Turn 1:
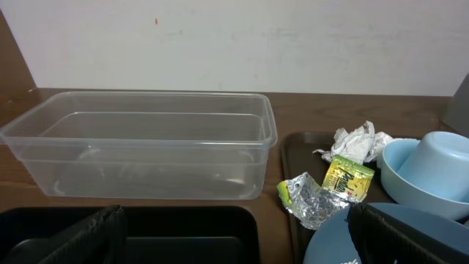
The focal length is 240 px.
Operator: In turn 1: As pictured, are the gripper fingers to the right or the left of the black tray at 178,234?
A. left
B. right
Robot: B. right
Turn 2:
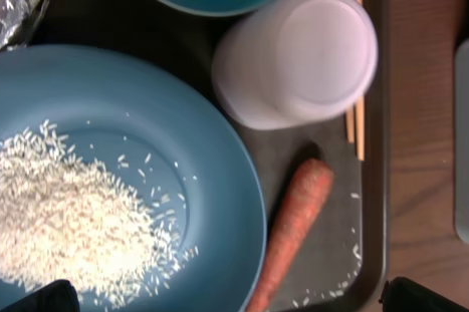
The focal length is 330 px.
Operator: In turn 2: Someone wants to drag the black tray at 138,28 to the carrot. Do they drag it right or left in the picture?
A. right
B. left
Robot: A. right
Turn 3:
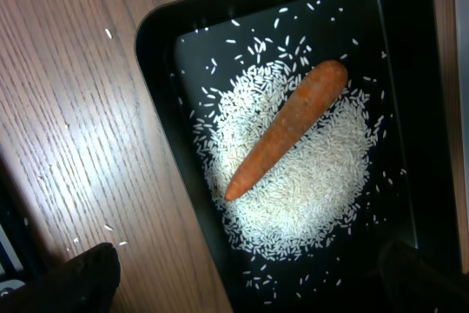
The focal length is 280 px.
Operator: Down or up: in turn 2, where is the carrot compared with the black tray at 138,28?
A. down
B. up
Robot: A. down
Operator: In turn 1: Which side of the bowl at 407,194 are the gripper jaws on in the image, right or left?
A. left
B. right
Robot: A. left
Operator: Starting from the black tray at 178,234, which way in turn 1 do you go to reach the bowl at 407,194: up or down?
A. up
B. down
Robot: A. up
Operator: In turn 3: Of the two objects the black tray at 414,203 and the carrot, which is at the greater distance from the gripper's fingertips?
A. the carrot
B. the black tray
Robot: B. the black tray
